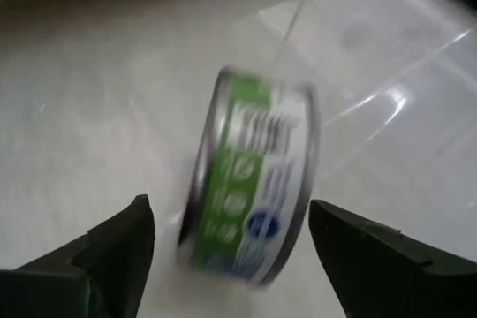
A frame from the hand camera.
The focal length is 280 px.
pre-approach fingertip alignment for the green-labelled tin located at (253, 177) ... 4 mm right, then 19 mm up
